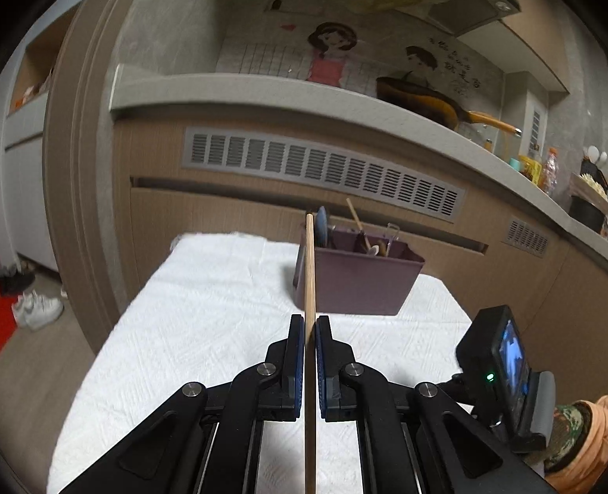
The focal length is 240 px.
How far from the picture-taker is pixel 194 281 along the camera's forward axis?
1.139 feet

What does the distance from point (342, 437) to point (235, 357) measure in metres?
0.145

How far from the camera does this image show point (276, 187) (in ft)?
1.449

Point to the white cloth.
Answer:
(213, 306)

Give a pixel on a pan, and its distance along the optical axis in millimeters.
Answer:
(424,102), 522 millimeters

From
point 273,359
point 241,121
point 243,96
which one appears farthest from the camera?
point 241,121

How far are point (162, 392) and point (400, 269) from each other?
13.28 inches

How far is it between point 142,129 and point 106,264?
1.062ft

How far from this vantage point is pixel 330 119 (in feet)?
1.273

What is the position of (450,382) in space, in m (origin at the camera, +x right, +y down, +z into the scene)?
(0.157, 0.143, 0.191)

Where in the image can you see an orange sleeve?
(598, 444)

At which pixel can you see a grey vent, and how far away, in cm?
(318, 169), 42.8 cm

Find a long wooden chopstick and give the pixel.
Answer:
(309,275)

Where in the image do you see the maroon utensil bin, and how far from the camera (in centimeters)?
(357, 282), 32.8 centimeters

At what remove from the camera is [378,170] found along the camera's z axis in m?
0.427

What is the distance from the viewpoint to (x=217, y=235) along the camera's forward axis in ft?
1.548

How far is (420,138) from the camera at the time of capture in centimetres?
37.5

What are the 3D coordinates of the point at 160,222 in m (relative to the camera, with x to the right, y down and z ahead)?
(-0.321, -0.057, 0.466)

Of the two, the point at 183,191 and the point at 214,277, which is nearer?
the point at 214,277

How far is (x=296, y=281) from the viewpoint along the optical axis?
1.255ft

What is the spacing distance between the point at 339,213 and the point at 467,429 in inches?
17.76

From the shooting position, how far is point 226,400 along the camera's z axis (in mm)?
63

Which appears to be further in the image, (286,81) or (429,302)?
(429,302)
